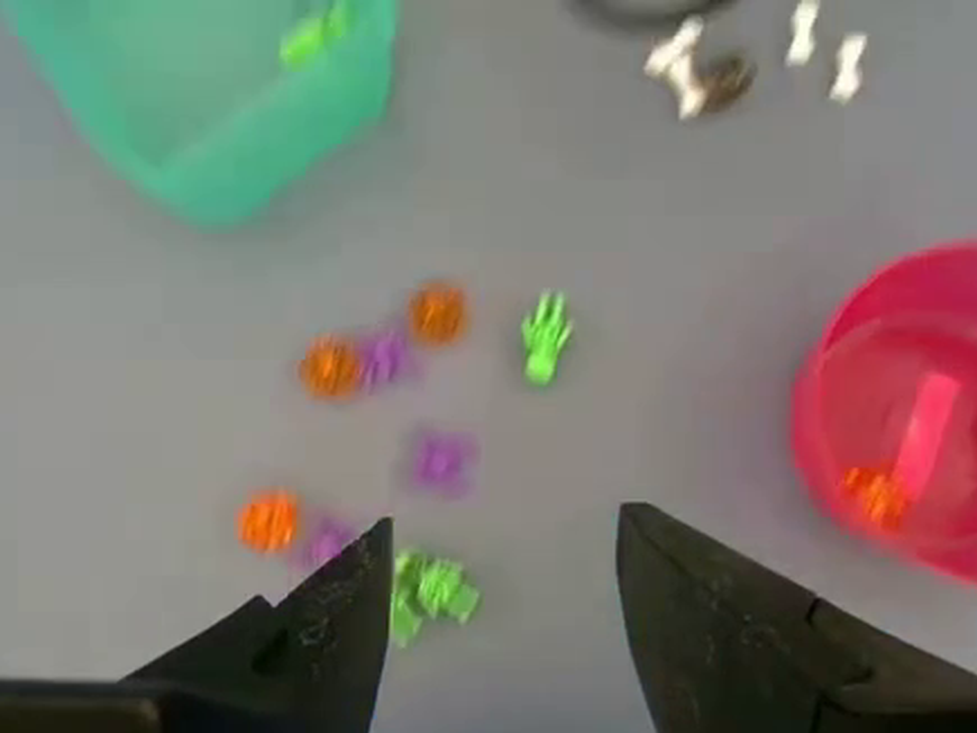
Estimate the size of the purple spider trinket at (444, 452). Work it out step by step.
Real size ~ 2.4 cm
Endpoints: (440, 490), (447, 432)
Size in pixels = sqrt((447 - 440)**2 + (490 - 432)**2) = 58 px
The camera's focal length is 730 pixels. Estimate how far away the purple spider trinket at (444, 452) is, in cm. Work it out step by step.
Distance from the camera = focal length * real size / size in pixels = 730 * 2.4 / 58 = 30.2 cm
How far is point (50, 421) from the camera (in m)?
0.312
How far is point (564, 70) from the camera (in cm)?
32.3
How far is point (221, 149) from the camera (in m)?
0.268
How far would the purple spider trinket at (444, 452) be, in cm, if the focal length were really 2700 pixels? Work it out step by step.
Distance from the camera = focal length * real size / size in pixels = 2700 * 2.4 / 58 = 111.7 cm
